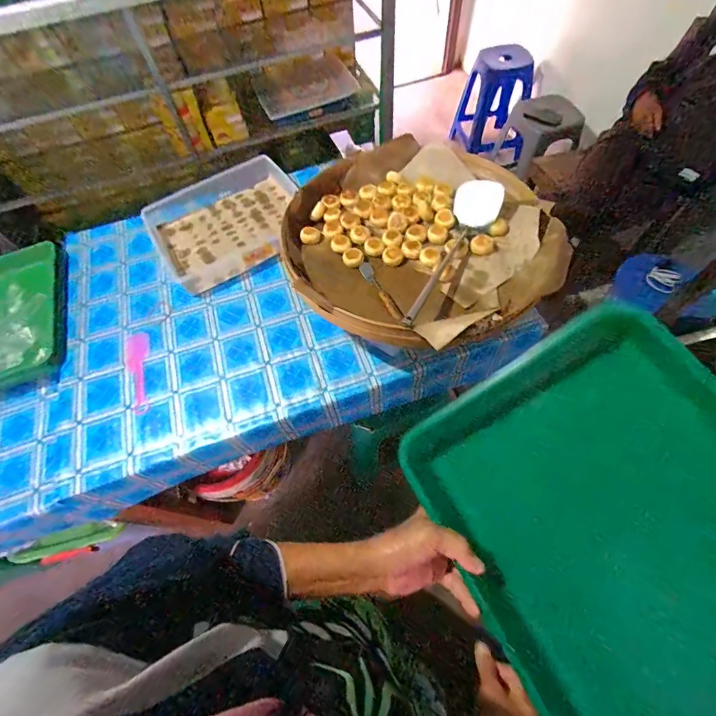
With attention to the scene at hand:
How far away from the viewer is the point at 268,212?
0.956 m

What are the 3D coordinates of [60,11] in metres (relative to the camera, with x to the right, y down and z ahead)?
(-0.783, -0.912, 0.972)

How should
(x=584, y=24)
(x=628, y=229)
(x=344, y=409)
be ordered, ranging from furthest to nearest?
(x=584, y=24) > (x=628, y=229) > (x=344, y=409)

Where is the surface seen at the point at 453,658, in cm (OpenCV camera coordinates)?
(12.8, 39.9, 49.2)

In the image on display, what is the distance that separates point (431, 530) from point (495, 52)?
2.206 metres

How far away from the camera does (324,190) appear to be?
0.790 meters

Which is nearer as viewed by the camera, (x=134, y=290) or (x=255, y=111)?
(x=134, y=290)

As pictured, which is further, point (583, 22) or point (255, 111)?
point (583, 22)

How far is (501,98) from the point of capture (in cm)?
183.3

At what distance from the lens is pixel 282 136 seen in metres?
1.370

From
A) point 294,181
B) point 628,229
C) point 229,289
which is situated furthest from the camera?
point 628,229

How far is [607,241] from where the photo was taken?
1325mm

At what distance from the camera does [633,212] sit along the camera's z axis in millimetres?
1250

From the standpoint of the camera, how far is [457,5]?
2.109 metres

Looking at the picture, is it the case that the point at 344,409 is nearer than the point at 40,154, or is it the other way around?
the point at 344,409

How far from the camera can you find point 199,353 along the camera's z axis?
2.570 feet

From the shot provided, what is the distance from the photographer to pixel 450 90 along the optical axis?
233.0 cm

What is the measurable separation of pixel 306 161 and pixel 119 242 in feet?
2.692

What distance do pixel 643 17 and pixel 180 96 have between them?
6.657 feet

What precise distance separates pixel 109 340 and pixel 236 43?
1.137 meters

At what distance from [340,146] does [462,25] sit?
135.6cm

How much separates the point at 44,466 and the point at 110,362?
23.8 centimetres

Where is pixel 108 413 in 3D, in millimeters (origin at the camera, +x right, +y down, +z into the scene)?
(-500, 111, 739)
